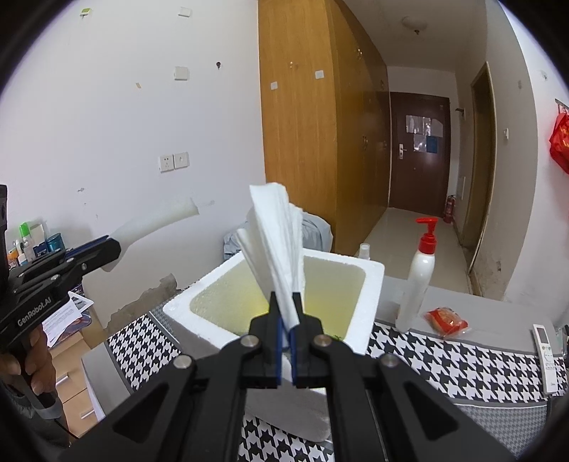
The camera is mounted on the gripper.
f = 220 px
- What's the range from the camera to the red packet seen at column 446, row 320? Reply in plain English.
- The red packet seen at column 446, row 320 is at a depth of 294 mm.
- distance camera point column 246, row 191
Reply in plain English.
- Point column 246, row 191 lies at roughly 1514 mm from the camera.
- Say which is nearer to the lens: the houndstooth-patterned cloth seen at column 445, row 359 or the box seen at column 199, row 302. Reply in plain English.
- When the houndstooth-patterned cloth seen at column 445, row 359 and the box seen at column 199, row 302 are compared by distance to the camera, the closer is the box.
- Tell me how far into the scene point column 128, row 103 sits, measured from the camera. Reply in plain English.
- The image puts point column 128, row 103 at a depth of 679 mm.
- Please report the distance between the lens and point column 248, row 341. Reply in plain English.
- The estimated depth of point column 248, row 341 from the camera is 78 mm.
- Does point column 323, row 76 lie beyond 630 mm of the camera?
- Yes
- I'd like to know the distance between the houndstooth-patterned cloth seen at column 445, row 359 and the red packet seen at column 446, row 320. Reply in plain English.
- The Euclidean distance from the houndstooth-patterned cloth seen at column 445, row 359 to the red packet seen at column 446, row 320 measures 78 mm.
